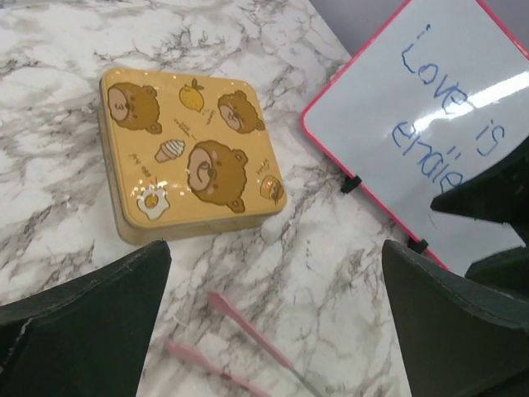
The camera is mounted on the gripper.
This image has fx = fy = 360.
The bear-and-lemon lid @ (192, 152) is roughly 0.183 metres across.
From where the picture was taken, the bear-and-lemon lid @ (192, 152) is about 0.387 metres away.
